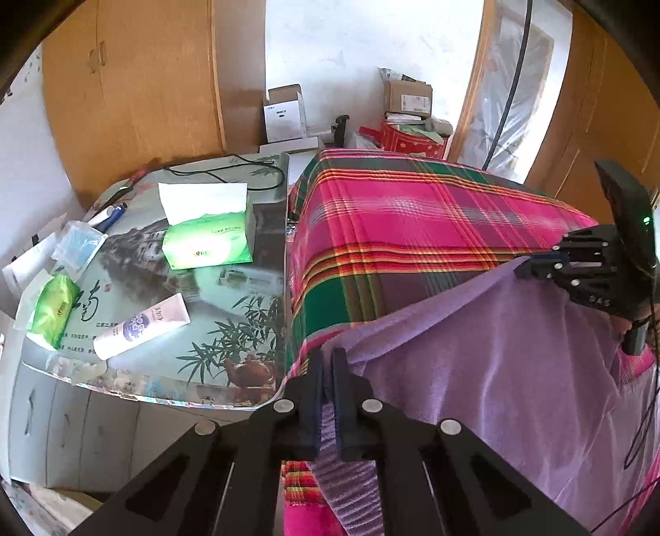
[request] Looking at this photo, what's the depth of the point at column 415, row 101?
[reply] 81.0 centimeters.
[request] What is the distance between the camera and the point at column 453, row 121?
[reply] 95.6 centimeters.
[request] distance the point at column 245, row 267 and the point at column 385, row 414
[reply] 32.1 centimeters.
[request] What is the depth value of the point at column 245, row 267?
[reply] 35.4 centimeters.
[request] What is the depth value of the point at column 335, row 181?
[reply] 27.0 centimeters.
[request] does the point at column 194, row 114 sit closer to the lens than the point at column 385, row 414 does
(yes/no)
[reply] No.
